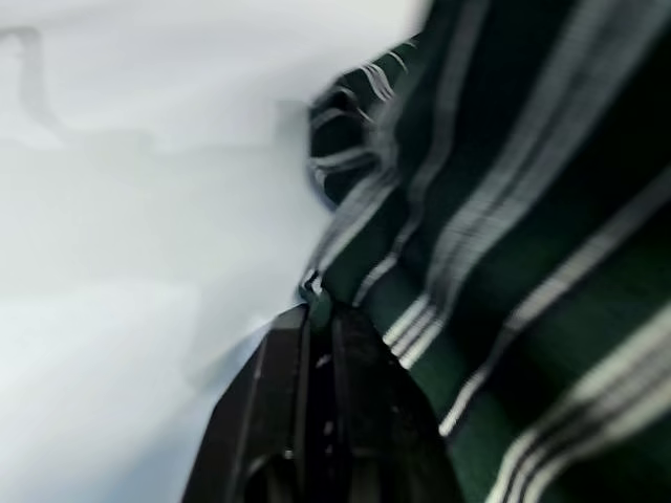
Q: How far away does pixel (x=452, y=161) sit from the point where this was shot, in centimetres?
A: 8.0 centimetres
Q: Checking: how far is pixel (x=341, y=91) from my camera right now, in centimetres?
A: 13.2 centimetres
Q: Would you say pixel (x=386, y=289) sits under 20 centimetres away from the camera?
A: yes
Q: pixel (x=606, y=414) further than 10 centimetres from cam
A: no
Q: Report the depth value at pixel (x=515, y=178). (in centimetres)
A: 7.1 centimetres
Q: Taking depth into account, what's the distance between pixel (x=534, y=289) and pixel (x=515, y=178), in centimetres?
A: 2.5 centimetres
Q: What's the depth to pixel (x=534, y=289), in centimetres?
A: 6.9 centimetres
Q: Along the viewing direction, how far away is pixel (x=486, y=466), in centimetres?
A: 7.7 centimetres
